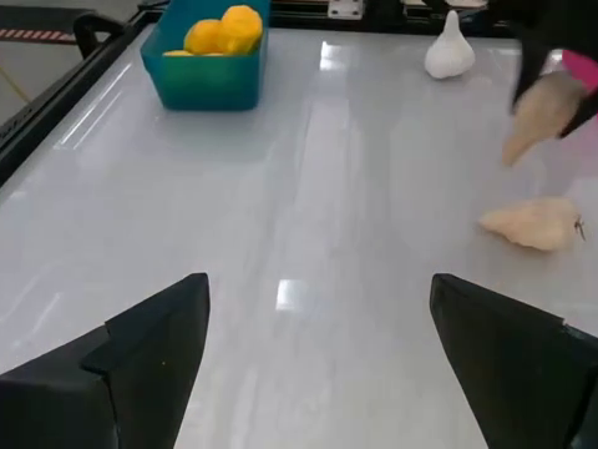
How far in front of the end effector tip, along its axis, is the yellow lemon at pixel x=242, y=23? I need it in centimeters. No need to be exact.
38
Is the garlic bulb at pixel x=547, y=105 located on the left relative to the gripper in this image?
nope
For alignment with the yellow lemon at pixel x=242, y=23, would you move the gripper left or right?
left
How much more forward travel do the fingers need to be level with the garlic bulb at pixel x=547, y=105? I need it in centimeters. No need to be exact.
19
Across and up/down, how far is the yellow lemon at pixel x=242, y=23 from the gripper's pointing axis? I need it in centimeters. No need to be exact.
left: 6; up: 12
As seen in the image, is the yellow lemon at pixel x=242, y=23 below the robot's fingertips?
nope
